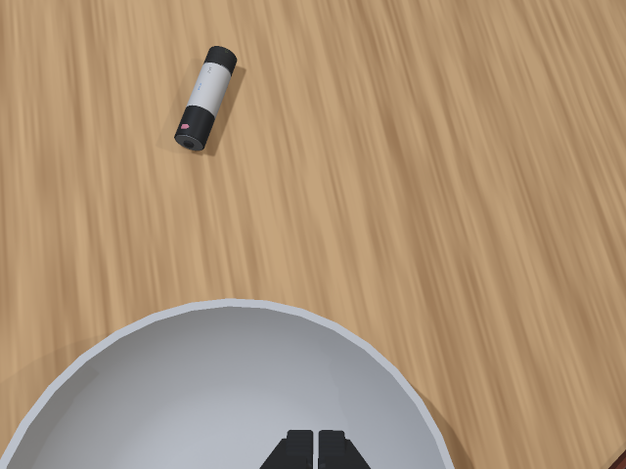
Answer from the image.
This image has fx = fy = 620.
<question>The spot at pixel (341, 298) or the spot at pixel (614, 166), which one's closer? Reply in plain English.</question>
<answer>In this photo, of the spot at pixel (614, 166) and the spot at pixel (341, 298), the one closer to the camera is the spot at pixel (341, 298).</answer>
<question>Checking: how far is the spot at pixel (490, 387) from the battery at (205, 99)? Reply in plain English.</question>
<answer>In the real scene, the spot at pixel (490, 387) and the battery at (205, 99) are separated by 18.0 cm, point to point.</answer>
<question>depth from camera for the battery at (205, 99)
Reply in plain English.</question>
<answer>In this image, the depth of the battery at (205, 99) is roughly 28.0 cm.</answer>
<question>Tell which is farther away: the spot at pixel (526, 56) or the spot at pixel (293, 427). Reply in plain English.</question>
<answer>In this photo, of the spot at pixel (526, 56) and the spot at pixel (293, 427), the more distant one is the spot at pixel (526, 56).</answer>
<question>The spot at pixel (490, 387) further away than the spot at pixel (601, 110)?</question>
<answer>no</answer>
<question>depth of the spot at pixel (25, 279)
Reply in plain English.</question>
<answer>The distance from the camera to the spot at pixel (25, 279) is 25.7 cm.</answer>
